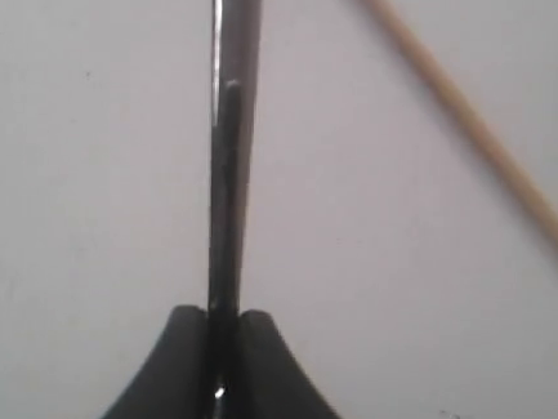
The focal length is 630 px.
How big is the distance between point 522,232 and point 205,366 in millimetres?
216

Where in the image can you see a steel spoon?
(236, 93)

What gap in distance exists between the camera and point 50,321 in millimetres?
265

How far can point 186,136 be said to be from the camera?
0.882 feet

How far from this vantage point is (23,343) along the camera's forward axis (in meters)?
0.264

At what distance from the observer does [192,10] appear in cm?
26.9

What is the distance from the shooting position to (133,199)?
26.8 cm

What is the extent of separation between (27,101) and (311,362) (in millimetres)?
166

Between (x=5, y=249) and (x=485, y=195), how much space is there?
0.681ft

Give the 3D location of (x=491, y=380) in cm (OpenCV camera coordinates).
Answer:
(9.4, 7.6, 29.1)

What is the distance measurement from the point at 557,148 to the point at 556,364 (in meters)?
0.095

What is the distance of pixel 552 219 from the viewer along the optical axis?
0.288m

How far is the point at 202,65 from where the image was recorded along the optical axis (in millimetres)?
270

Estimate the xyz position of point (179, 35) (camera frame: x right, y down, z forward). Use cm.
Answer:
(-4.2, -7.4, 26.9)

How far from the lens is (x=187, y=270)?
10.61 inches
